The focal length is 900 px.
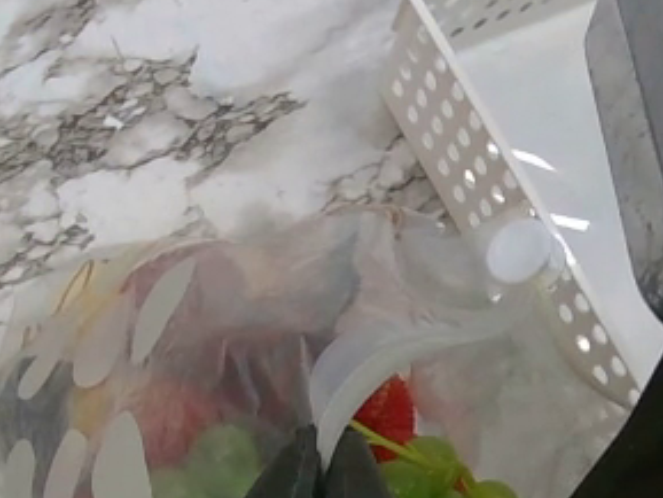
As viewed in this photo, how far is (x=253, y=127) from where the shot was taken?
1.448 feet

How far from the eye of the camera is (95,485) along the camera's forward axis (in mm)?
248

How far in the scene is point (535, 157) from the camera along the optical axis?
1.541 ft

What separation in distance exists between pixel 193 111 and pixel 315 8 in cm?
8.9

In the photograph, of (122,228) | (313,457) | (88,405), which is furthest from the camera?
(122,228)

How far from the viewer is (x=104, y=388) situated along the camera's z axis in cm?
26.4

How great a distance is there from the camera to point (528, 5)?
1.556 feet

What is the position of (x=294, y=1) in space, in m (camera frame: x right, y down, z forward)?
(-0.018, -0.125, 0.472)

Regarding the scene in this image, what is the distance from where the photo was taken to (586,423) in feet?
1.254

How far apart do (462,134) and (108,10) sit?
18.3 cm

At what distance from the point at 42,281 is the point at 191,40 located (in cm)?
14.1

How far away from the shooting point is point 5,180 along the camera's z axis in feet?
1.331

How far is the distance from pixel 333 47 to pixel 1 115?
16.4 centimetres

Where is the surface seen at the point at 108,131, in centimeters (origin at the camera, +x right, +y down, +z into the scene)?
(-10.2, -5.3, 42.4)

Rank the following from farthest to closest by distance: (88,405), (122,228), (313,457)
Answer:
(122,228) → (88,405) → (313,457)

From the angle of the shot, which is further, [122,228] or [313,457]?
[122,228]

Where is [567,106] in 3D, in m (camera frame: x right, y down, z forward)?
(0.127, -0.075, 0.485)

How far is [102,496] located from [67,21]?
269mm

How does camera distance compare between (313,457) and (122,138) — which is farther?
(122,138)

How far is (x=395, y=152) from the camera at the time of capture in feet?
1.486

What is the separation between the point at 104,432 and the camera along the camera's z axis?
0.834ft

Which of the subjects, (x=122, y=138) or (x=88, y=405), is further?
(x=122, y=138)

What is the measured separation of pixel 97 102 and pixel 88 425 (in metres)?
0.208
